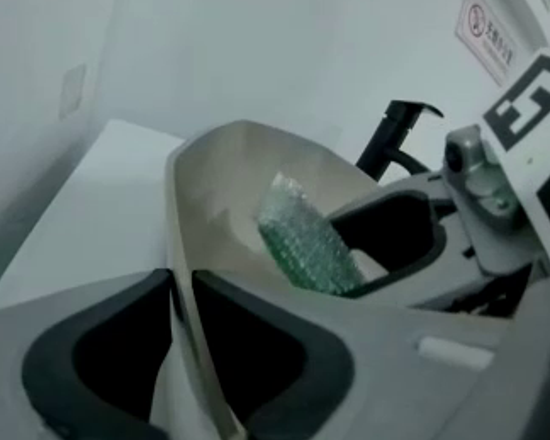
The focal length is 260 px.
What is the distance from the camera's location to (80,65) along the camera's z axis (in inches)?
7.06

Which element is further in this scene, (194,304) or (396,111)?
(396,111)

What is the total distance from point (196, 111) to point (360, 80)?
270 millimetres

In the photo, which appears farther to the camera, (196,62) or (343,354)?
(196,62)

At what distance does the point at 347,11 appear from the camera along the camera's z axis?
31.2 cm

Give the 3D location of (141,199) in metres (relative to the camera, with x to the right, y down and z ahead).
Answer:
(-0.119, -0.014, 0.212)

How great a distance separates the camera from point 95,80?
0.776 feet

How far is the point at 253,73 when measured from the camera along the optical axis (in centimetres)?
32.3

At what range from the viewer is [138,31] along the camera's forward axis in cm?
23.0

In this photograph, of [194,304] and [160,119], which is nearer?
[194,304]

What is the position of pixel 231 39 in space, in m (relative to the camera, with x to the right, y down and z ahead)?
(-0.043, -0.235, 0.283)

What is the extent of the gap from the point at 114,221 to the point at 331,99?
361 millimetres

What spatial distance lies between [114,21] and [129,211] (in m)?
0.250

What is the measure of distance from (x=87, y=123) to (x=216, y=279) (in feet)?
1.020

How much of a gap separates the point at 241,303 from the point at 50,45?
0.723 feet

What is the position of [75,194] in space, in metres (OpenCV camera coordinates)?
(-0.161, -0.013, 0.169)

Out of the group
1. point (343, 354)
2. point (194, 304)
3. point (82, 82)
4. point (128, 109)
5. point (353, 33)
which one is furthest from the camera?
point (353, 33)

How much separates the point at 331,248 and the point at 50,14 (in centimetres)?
25.8

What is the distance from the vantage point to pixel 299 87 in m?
0.360

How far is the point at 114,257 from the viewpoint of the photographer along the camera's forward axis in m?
0.162

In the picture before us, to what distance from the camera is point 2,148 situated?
0.344ft

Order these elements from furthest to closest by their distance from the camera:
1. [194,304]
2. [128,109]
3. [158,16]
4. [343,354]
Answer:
[128,109] → [158,16] → [194,304] → [343,354]

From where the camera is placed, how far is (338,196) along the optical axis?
312 millimetres
